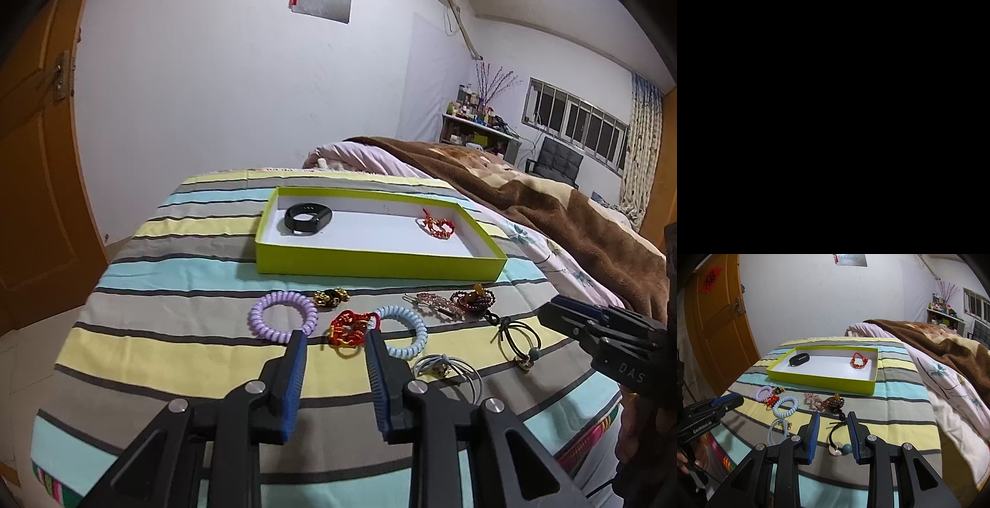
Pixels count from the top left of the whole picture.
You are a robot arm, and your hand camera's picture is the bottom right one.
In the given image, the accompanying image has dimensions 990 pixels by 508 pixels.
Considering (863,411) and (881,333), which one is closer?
(863,411)

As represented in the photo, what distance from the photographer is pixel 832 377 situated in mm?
220

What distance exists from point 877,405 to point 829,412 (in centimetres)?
8.4

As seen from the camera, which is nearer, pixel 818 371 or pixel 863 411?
pixel 863 411

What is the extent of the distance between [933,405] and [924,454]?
0.279m

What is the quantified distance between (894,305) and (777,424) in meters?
1.871

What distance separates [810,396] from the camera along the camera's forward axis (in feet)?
0.777

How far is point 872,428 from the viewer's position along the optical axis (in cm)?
16.4

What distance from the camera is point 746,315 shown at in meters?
0.721

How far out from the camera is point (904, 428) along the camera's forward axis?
151 millimetres

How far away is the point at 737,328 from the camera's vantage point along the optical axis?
0.747 meters

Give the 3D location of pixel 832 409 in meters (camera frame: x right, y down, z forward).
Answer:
(0.000, 0.040, 0.198)

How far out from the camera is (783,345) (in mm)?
551

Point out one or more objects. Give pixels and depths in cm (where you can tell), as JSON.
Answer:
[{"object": "black band", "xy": [799, 359]}, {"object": "black cord tie", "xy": [839, 439]}, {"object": "lime-green tray", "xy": [821, 380], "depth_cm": 23.5}, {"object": "wooden door", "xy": [716, 322]}, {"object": "red beaded bracelet", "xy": [858, 362]}, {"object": "blue coil tie", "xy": [785, 405]}]

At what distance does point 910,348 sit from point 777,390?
0.512 meters

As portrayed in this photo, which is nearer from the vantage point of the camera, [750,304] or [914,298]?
[750,304]

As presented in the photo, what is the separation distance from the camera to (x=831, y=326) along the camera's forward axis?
1300 millimetres

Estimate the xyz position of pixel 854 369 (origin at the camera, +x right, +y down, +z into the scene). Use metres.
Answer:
(0.054, -0.038, 0.287)
